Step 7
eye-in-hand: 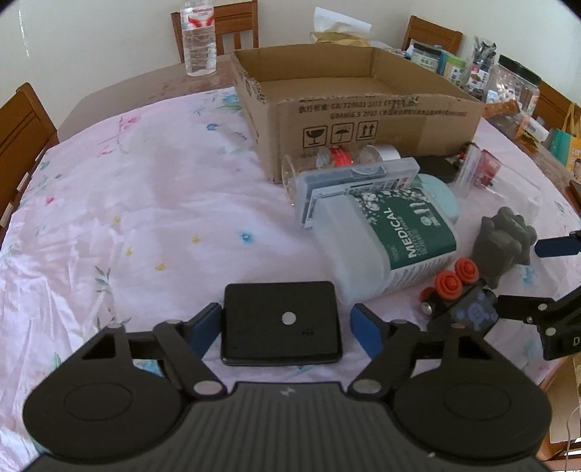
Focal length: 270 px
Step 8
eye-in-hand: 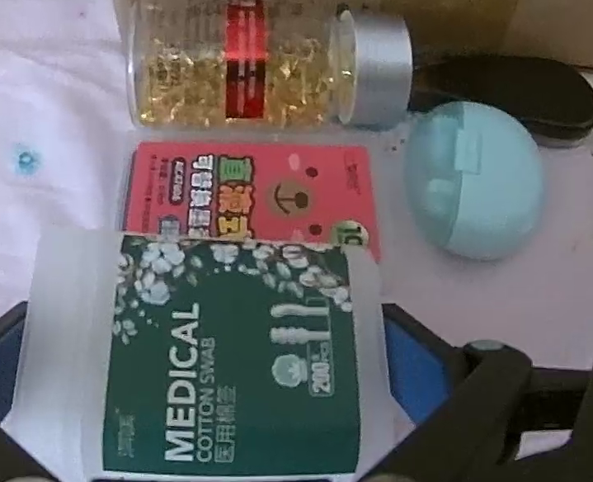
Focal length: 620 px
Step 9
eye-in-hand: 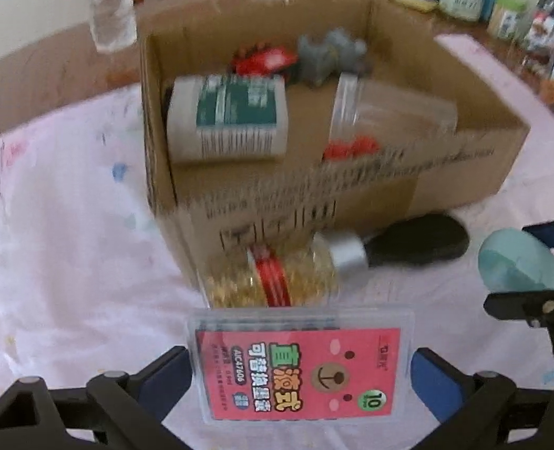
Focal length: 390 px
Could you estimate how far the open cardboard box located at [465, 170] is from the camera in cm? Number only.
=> 23.7
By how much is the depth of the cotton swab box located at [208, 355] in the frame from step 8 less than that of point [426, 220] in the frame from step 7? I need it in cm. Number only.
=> 2.4
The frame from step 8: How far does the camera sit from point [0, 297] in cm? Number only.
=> 17.3
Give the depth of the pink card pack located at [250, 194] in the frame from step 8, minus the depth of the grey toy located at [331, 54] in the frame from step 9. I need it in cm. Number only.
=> -14.2
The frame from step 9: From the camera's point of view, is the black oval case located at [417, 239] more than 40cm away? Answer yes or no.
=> no
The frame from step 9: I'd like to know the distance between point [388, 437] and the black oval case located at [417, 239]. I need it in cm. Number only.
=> 12.9
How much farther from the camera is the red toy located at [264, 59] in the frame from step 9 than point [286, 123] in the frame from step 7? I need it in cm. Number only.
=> 15.4
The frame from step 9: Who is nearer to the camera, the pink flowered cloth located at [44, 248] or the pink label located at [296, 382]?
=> pink label
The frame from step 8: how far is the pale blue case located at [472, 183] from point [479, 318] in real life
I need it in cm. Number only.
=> 4.2
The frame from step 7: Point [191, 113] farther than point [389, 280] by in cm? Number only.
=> 17.9
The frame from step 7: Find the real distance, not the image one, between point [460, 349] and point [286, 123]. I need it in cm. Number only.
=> 17.4
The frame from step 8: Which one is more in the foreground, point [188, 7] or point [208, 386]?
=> point [208, 386]
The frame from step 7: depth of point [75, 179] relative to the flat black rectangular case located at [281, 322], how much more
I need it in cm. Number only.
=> 10.0
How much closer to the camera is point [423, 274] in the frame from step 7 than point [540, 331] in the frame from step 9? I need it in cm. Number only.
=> 6.7
